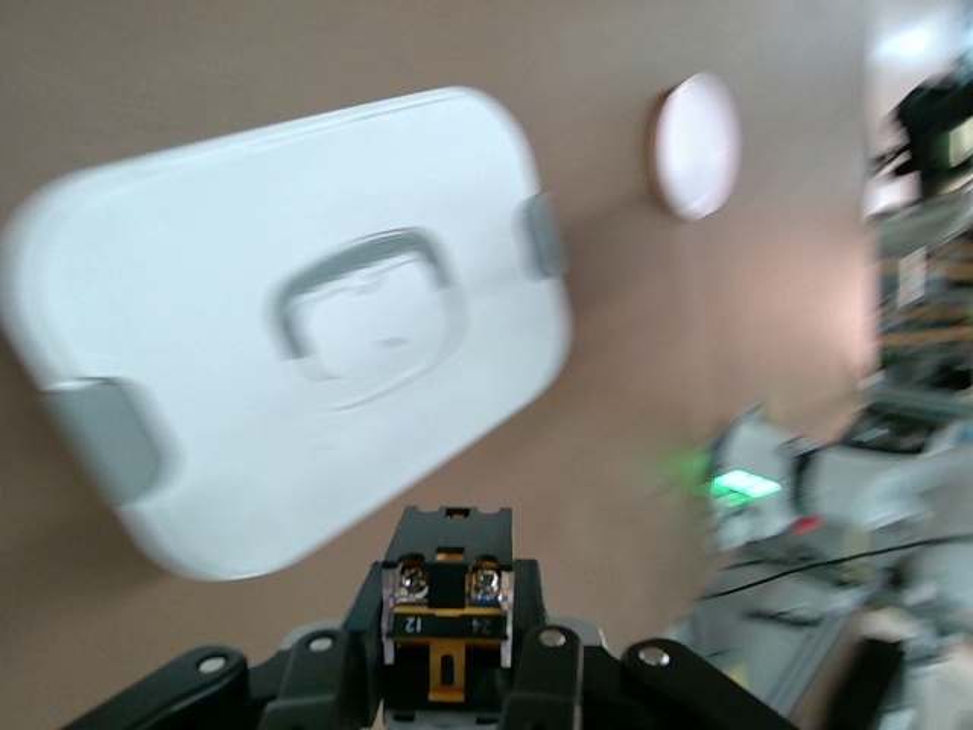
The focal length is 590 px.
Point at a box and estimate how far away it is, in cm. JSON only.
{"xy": [198, 260], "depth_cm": 30.3}
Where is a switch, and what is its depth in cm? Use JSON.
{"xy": [444, 601], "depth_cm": 12.7}
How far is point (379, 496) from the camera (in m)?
0.396
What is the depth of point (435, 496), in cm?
62.1
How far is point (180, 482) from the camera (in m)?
0.311
